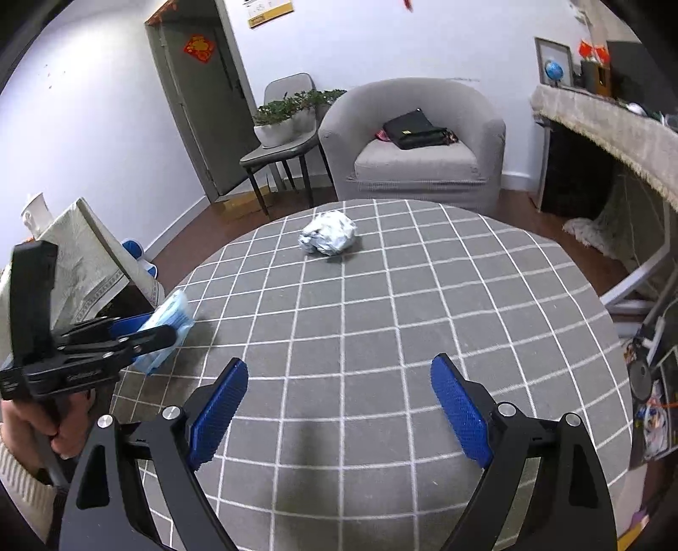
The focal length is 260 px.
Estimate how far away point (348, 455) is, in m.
0.129
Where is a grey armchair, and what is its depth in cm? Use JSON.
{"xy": [415, 161], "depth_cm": 86.2}
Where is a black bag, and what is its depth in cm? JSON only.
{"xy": [413, 129], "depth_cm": 98.1}
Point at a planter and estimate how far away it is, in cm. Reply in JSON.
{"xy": [284, 123], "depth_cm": 116.3}
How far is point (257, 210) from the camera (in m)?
1.704
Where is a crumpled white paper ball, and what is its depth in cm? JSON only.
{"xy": [329, 233], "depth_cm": 24.3}
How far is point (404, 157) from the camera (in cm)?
88.8
